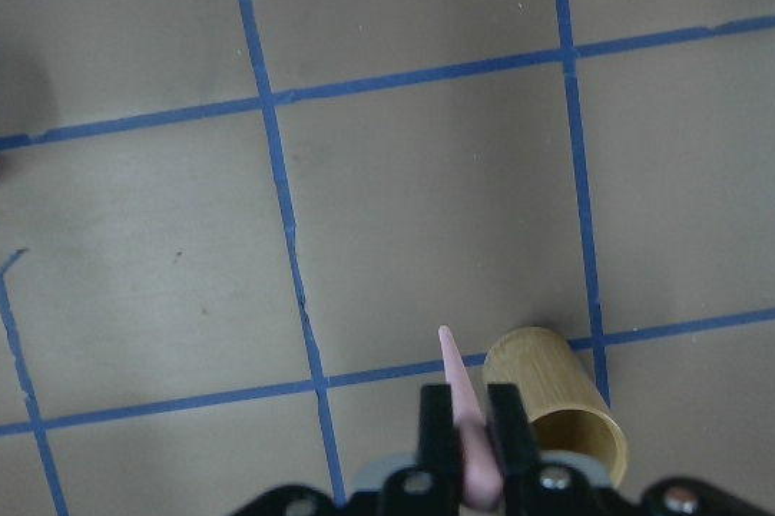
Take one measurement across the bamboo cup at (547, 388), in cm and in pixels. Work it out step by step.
Real size ≈ 14.0 cm
Endpoints: (504, 337), (622, 476)
Apparent size = √((622 - 504)² + (476 - 337)²) = 182 px
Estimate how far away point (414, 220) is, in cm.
53.9
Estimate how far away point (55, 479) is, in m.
0.578
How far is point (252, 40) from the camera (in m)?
0.510
